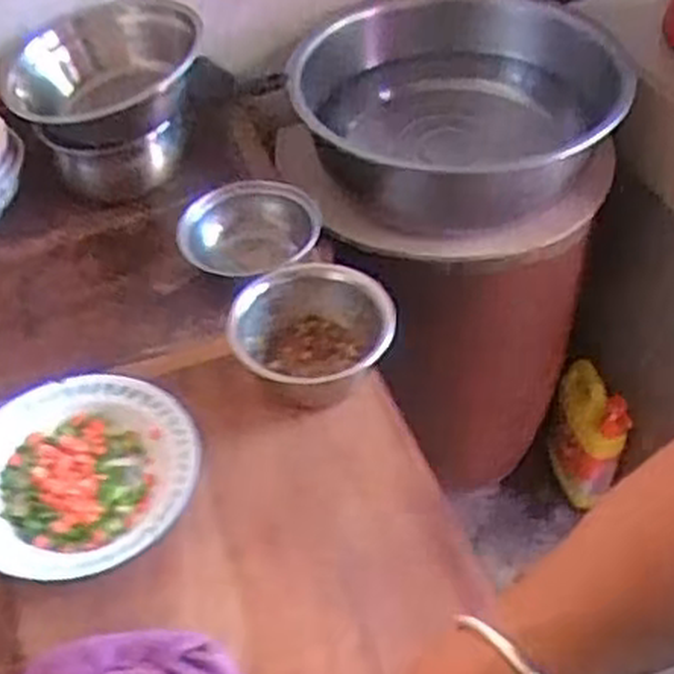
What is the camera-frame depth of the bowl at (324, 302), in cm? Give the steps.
Edge pixels: (226, 324), (396, 323)
True span parallel to the image plane ~ 14.9 cm
Apparent span = sqrt((396 - 226)**2 + (324 - 323)**2) = 170 px
Focal length ~ 900 px
Distance = focal length * true span / apparent span = 900 * 14.9 / 170 = 78.9 cm
